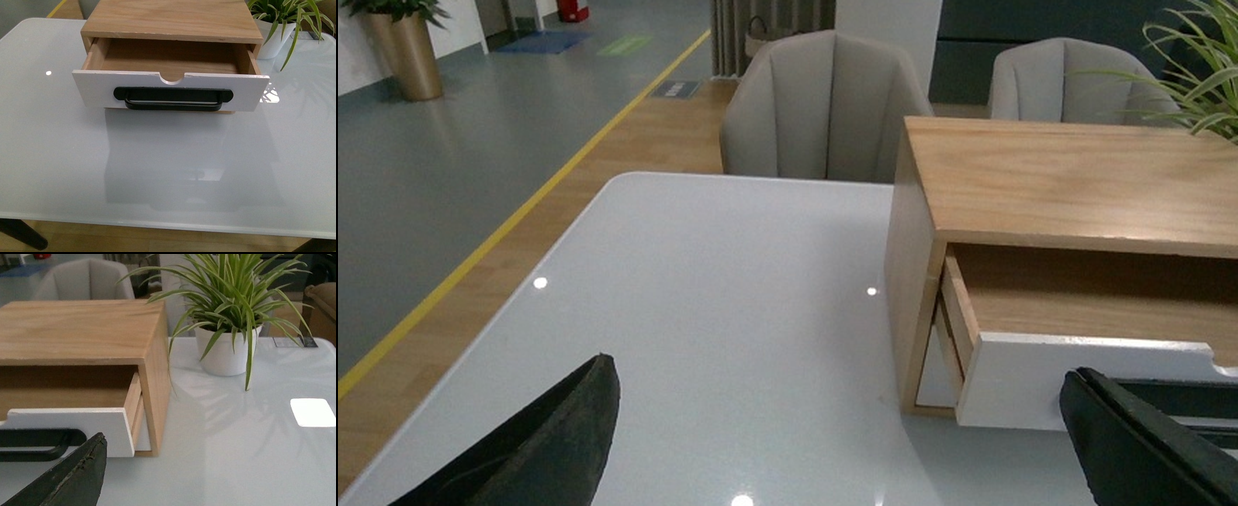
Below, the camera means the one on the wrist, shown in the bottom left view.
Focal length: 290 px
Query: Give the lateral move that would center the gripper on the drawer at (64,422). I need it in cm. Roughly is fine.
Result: Left: 17cm
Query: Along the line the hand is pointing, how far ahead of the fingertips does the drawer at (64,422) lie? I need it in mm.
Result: About 200mm
